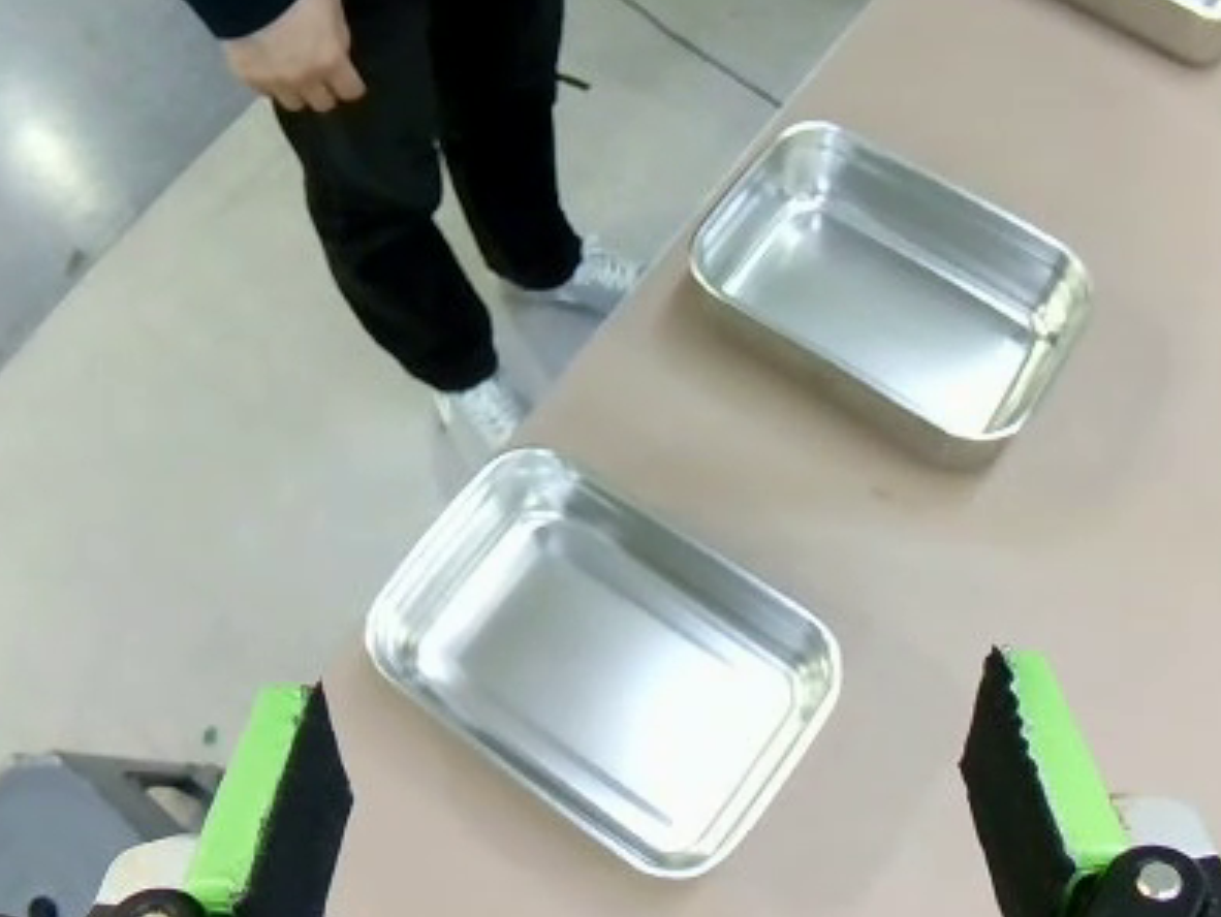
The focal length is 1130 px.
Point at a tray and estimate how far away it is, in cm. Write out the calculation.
Location: (612, 661)
Endpoints: (518, 777), (686, 539)
Span in pixels = sqrt((686 - 518)^2 + (777 - 539)^2) = 291 px
Physical span: about 12.9 cm
Distance = focal length * physical span / span in pixels = 1130 * 12.9 / 291 = 50.1 cm
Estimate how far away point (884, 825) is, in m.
0.467
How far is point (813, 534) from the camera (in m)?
0.533
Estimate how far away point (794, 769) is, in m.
0.484
